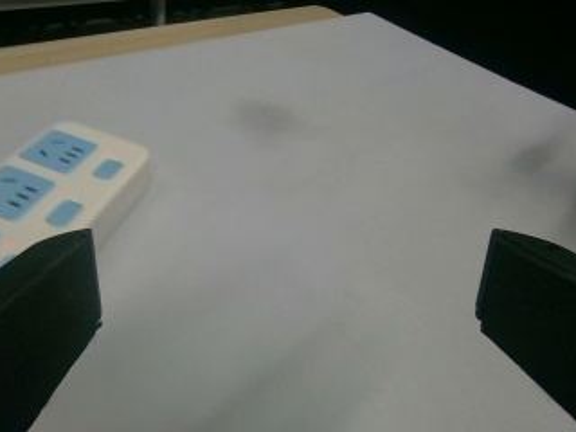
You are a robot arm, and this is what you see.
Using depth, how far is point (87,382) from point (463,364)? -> Around 202 millimetres, point to point.
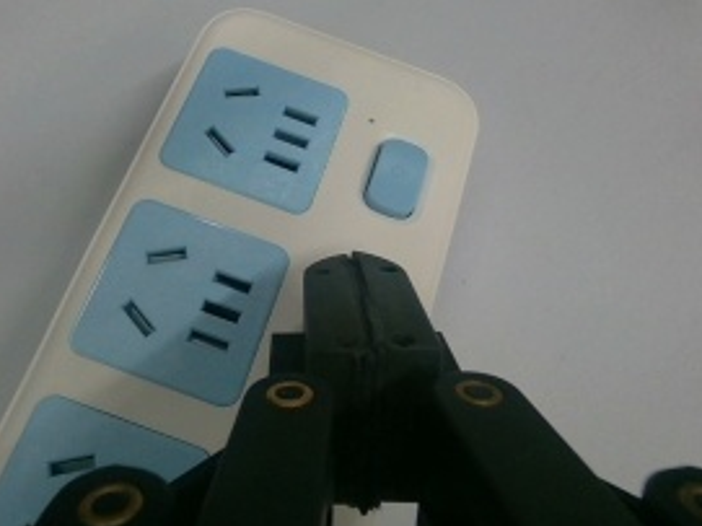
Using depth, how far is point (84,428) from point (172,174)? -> Around 53 millimetres, point to point.
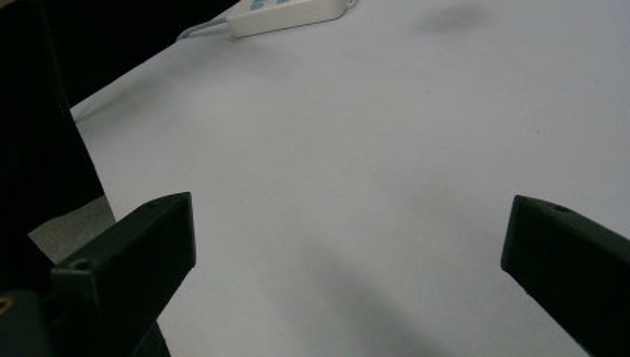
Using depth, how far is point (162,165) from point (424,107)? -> Around 237 millimetres, point to point.
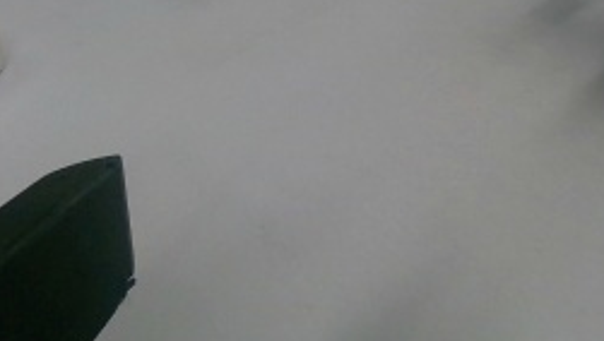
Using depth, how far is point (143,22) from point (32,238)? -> Around 258 millimetres, point to point.
